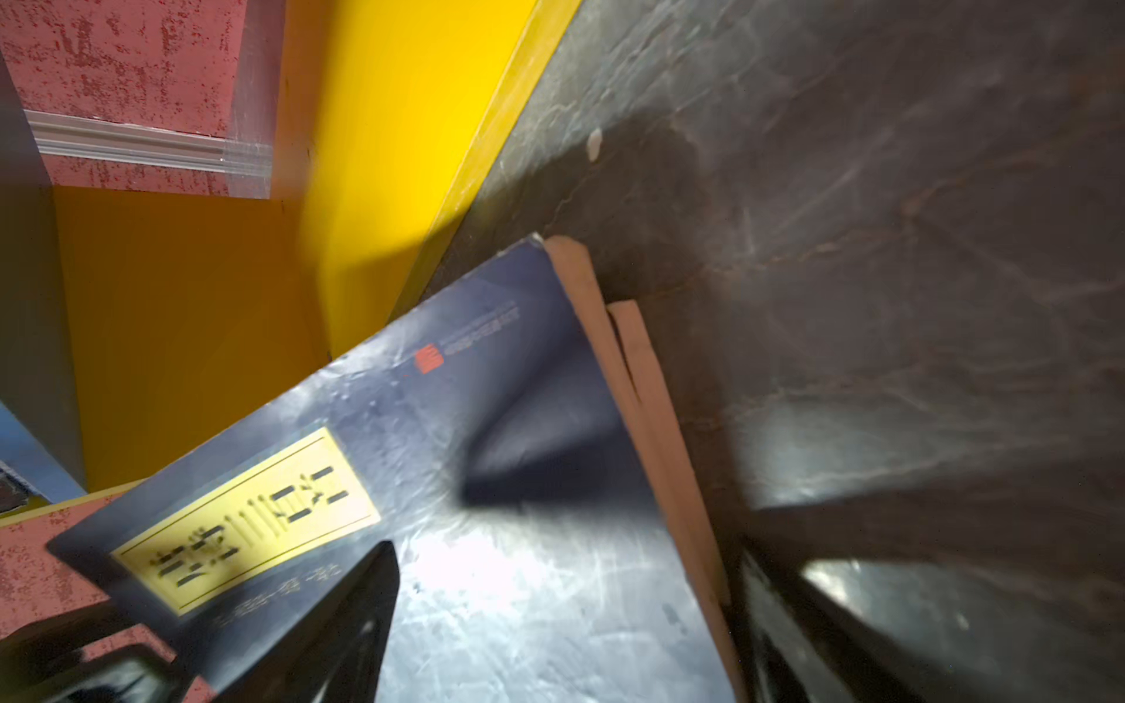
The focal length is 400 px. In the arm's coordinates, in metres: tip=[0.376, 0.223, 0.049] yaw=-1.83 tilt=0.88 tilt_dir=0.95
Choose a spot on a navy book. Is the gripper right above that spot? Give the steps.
Navy book: pixel (454, 447)
Going straight down, the gripper lands at: (550, 567)
Offset right in the image ≈ -0.022 m
Offset up in the image ≈ 0.025 m
Image right, in the arm's axes = (cos(yaw), sin(yaw)) = (cos(-1.83), sin(-1.83)) = (-0.256, -0.967)
Image up, in the arm's axes = (-sin(yaw), cos(yaw)) = (0.967, -0.256)
Move = offset right * image right + offset up * image up = -0.022 * (-0.256, -0.967) + 0.025 * (0.967, -0.256) = (0.030, 0.015) m
Target = tip + move = (0.376, 0.223) + (0.030, 0.015) = (0.406, 0.238) m
Length of the move = sqrt(0.030^2 + 0.015^2) = 0.034 m
Lined up (within 0.02 m)? 0.034 >= 0.02, so no
